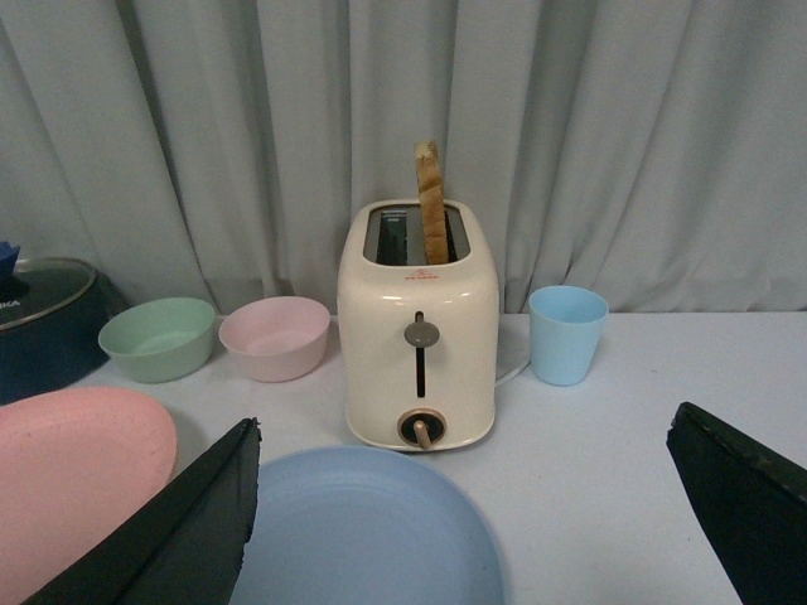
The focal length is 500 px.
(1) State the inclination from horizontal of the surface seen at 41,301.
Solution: 2°
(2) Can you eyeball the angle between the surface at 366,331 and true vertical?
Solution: 5°
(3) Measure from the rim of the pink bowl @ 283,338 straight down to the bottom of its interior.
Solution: 44 mm
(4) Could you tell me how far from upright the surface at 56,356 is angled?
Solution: 7°
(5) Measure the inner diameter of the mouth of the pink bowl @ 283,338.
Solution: 112 mm
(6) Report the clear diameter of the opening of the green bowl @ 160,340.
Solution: 108 mm
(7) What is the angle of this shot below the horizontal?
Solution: 30°
